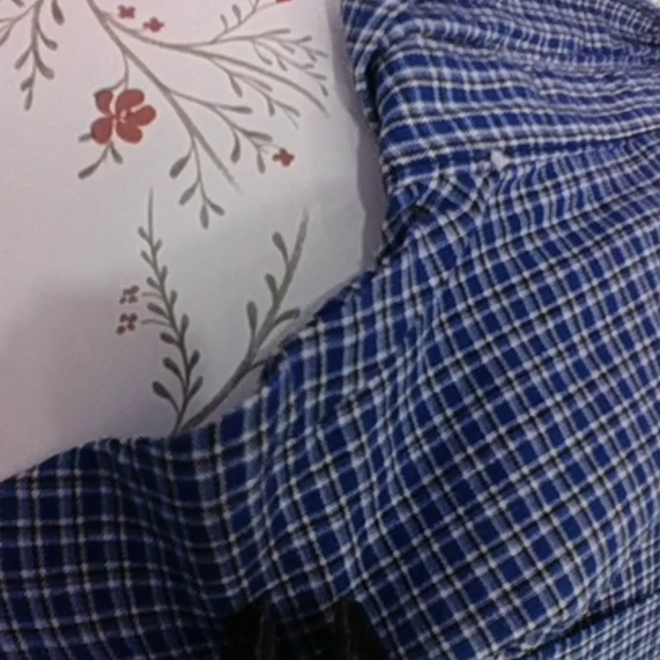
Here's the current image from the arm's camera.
Does the end effector have to travel left to line up with the cloth at (542, 442)? Answer yes or no.
no
What distance along the pointing axis separates the jaws from the cloth at (542, 442)?
about 1.0 in
I'm the arm. In my wrist camera, how far is the cloth at (542, 442) above or below where I'm pointing?
0.9 in up
